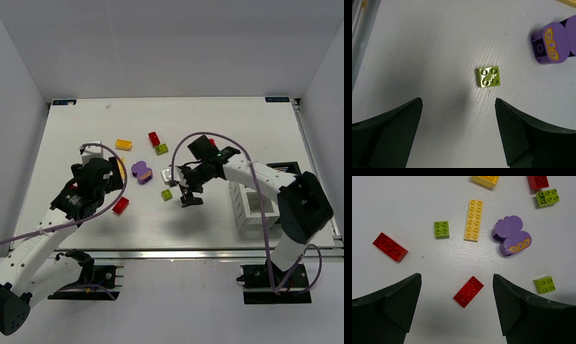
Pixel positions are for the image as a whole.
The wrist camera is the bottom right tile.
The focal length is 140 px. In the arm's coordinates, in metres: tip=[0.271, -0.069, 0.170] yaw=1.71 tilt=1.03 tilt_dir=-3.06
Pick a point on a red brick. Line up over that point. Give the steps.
Red brick: pixel (468, 291)
Spot straight below the gripper: (453, 279)
Error right in the image ≈ 0.032 m
Error up in the image ≈ -0.027 m
Image right, in the arm's axes = (cos(yaw), sin(yaw)) = (cos(1.71), sin(1.71)) = (-0.139, 0.990)
Image up, in the arm's axes = (-sin(yaw), cos(yaw)) = (-0.990, -0.139)
Move = error right · image right + error up · image up = 0.032 · (-0.139, 0.990) + (-0.027) · (-0.990, -0.139) = (0.022, 0.035) m
Goal = tip + move = (0.271, -0.069) + (0.022, 0.035) = (0.293, -0.034) m
Length of the move = √(0.022² + 0.035²) = 0.041 m
Lined up before moving (within 0.02 m)? 0.041 ≥ 0.02, so no
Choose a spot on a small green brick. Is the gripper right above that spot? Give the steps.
Small green brick: pixel (441, 229)
Spot straight below the gripper: (453, 279)
Error right in the image ≈ -0.027 m
Error up in the image ≈ 0.106 m
Image right, in the arm's axes = (cos(yaw), sin(yaw)) = (cos(1.71), sin(1.71)) = (-0.139, 0.990)
Image up, in the arm's axes = (-sin(yaw), cos(yaw)) = (-0.990, -0.139)
Move = error right · image right + error up · image up = -0.027 · (-0.139, 0.990) + 0.106 · (-0.990, -0.139) = (-0.101, -0.041) m
Goal = tip + move = (0.271, -0.069) + (-0.101, -0.041) = (0.170, -0.110) m
Length of the move = √((-0.101)² + (-0.041)²) = 0.109 m
Lined up (within 0.02 m)? 0.109 ≥ 0.02, so no
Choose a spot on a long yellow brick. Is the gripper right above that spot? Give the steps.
Long yellow brick: pixel (473, 220)
Spot straight below the gripper: (453, 279)
Error right in the image ≈ 0.045 m
Error up in the image ≈ 0.133 m
Image right, in the arm's axes = (cos(yaw), sin(yaw)) = (cos(1.71), sin(1.71)) = (-0.139, 0.990)
Image up, in the arm's axes = (-sin(yaw), cos(yaw)) = (-0.990, -0.139)
Move = error right · image right + error up · image up = 0.045 · (-0.139, 0.990) + 0.133 · (-0.990, -0.139) = (-0.138, 0.026) m
Goal = tip + move = (0.271, -0.069) + (-0.138, 0.026) = (0.133, -0.043) m
Length of the move = √((-0.138)² + 0.026²) = 0.140 m
Lined up (within 0.02 m)? 0.140 ≥ 0.02, so no
